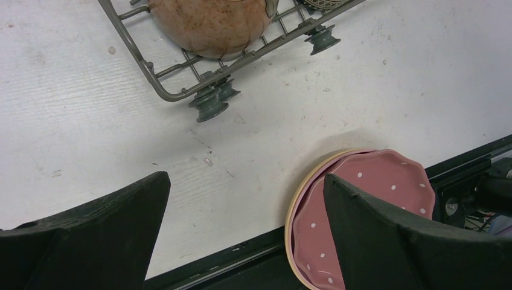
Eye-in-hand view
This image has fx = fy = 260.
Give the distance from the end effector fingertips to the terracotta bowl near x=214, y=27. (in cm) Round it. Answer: Roughly 14 centimeters.
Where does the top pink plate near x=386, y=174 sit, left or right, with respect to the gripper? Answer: Right.
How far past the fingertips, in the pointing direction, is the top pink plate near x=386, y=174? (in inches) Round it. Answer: Roughly 4 inches.
